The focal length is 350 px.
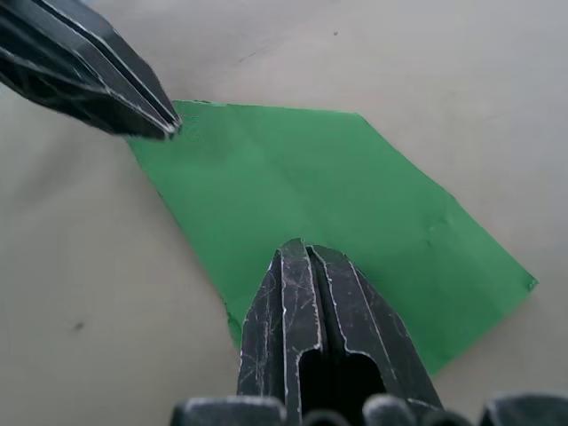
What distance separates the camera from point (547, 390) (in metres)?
0.079

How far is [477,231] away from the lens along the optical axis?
98 mm

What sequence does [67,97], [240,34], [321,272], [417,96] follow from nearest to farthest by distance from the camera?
[321,272]
[67,97]
[417,96]
[240,34]

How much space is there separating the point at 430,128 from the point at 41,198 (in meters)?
0.142

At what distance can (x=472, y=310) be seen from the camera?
9.0 cm

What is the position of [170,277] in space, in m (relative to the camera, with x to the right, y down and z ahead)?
(-0.034, 0.020, 0.105)

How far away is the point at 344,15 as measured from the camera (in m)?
0.143

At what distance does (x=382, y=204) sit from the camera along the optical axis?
11.0 cm

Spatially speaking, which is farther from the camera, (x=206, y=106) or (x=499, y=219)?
(x=206, y=106)

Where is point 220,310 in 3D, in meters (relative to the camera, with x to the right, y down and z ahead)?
(-0.018, 0.028, 0.099)

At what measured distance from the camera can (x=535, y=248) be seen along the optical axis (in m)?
0.093

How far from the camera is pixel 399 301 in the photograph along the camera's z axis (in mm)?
96

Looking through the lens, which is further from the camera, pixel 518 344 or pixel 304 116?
pixel 304 116

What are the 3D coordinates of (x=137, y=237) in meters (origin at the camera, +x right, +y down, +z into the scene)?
(-0.048, 0.009, 0.113)

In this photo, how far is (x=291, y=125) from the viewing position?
0.125m

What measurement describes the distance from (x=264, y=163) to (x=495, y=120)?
0.078 meters

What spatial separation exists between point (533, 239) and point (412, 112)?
0.054m

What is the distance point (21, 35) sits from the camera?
9.1 cm

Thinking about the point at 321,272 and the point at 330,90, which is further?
the point at 330,90

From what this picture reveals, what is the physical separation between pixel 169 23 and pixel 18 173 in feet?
0.299

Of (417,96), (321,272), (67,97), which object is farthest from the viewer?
(417,96)

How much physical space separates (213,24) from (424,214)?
12.2cm

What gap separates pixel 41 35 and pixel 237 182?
0.067 meters
